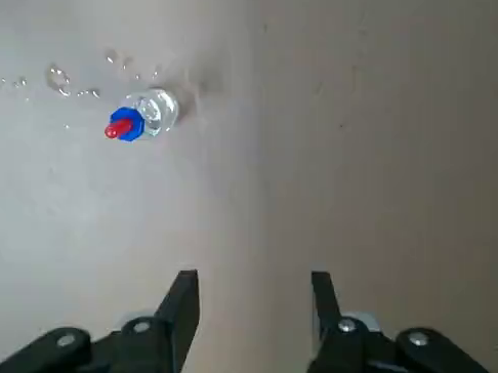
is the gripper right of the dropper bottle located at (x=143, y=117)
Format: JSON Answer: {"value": true}
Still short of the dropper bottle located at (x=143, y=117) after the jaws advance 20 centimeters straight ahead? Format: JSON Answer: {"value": true}
